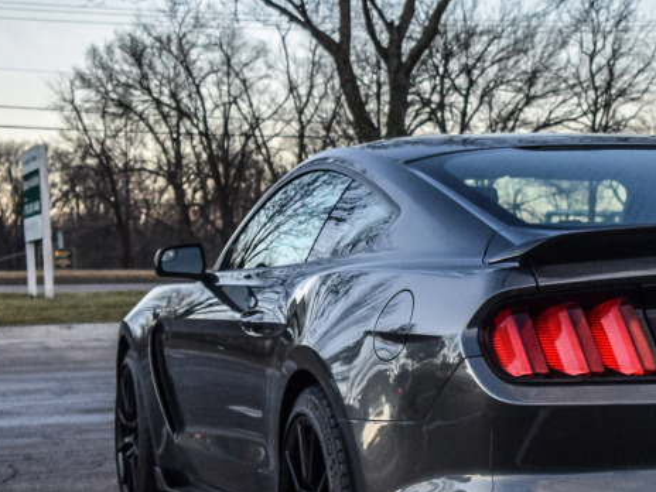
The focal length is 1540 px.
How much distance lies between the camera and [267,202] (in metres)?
5.58

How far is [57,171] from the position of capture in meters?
76.8

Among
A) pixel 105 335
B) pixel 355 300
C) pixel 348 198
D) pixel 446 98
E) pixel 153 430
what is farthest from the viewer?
pixel 446 98

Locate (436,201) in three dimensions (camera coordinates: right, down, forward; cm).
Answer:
(29, -12, 407)

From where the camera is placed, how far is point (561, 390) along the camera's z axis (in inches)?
130

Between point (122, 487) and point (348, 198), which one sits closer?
point (348, 198)

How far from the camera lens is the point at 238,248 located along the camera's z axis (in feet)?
18.6

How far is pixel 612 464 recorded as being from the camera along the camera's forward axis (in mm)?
3268

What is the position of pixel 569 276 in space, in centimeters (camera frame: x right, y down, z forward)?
(53, 7, 337)

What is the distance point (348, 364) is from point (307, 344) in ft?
1.01

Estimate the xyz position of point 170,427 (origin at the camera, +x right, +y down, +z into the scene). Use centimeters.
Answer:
(-56, 65, 573)

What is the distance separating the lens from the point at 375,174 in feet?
15.0

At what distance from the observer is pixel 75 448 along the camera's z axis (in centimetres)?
847

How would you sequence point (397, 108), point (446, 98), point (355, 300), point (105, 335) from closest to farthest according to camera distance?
point (355, 300), point (105, 335), point (397, 108), point (446, 98)

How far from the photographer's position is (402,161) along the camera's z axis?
4.52m

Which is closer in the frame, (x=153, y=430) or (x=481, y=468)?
(x=481, y=468)

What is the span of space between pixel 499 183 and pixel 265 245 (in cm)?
131

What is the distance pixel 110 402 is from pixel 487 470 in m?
7.99

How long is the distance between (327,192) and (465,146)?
22.0 inches

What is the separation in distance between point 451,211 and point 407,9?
21223 mm

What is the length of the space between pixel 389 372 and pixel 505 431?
17.0 inches

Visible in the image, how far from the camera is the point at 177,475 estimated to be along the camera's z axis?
576cm
